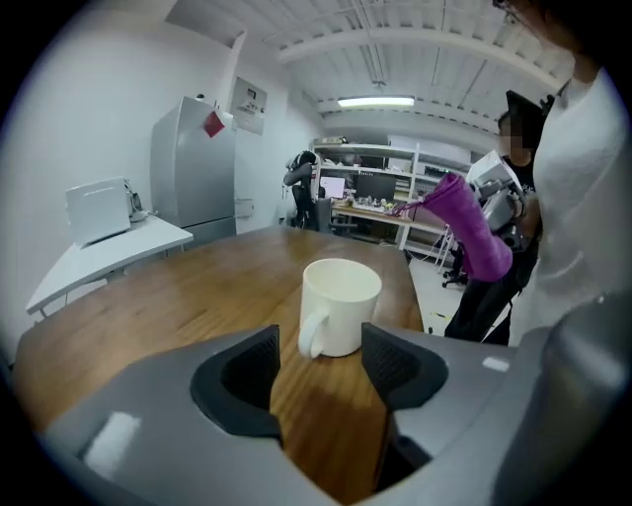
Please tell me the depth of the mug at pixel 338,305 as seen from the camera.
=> The depth is 5 inches.
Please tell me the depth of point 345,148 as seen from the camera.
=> The depth is 102 inches.
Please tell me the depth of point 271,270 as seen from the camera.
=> The depth is 13 inches.
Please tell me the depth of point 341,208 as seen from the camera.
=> The depth is 79 inches.
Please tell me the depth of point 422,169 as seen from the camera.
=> The depth is 131 inches.
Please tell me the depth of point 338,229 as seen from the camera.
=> The depth is 54 inches.
